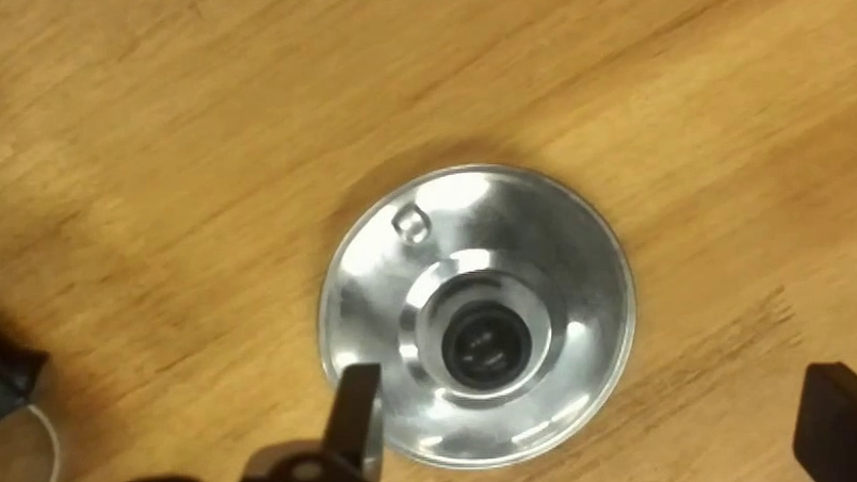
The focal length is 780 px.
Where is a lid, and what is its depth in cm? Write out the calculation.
Pixel: (480, 287)
Edges: (378, 203), (581, 426)
Size in the image = sqrt((581 - 378)**2 + (426 - 203)**2) = 302 px
Real size ~ 9.6 cm
Depth = focal length * real size / size in the image = 780 * 9.6 / 302 = 24.8 cm
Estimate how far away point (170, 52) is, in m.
0.214
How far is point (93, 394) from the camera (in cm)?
24.0
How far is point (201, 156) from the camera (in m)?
0.223
